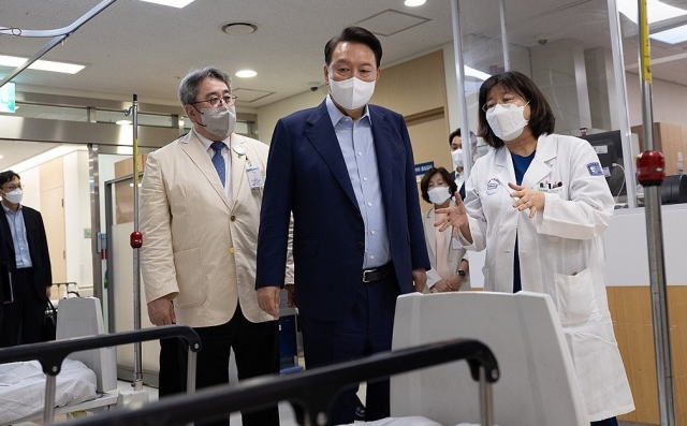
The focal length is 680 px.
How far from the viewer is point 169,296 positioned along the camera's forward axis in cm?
221

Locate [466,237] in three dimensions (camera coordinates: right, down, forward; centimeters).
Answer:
(36, 7, 200)

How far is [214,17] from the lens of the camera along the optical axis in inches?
205

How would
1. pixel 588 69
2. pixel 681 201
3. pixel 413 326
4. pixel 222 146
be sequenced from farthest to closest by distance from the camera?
pixel 588 69
pixel 681 201
pixel 222 146
pixel 413 326

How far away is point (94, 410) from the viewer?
2750 mm

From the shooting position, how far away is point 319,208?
1.87 metres

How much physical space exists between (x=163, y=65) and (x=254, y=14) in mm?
1616

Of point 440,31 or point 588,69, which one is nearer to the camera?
point 588,69

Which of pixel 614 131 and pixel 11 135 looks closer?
pixel 614 131

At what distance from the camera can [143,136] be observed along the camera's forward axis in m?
7.54

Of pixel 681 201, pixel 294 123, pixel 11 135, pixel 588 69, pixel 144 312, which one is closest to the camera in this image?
pixel 294 123

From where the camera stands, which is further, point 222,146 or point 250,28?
point 250,28

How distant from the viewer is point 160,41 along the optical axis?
18.6ft

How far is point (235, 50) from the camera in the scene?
6.07 metres

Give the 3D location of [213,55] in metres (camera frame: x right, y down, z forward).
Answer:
(-1.19, -1.44, 6.19)

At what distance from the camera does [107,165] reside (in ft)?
24.1

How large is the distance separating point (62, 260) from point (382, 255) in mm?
8065

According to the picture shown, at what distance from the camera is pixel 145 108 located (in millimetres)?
7699

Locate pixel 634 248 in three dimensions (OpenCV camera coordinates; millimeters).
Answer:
(1309, 159, 3045)

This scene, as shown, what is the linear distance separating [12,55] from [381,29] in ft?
10.5

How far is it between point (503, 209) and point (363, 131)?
0.46 meters

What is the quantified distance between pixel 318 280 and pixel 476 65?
2.81 m

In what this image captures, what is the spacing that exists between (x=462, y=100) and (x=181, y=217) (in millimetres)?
2293
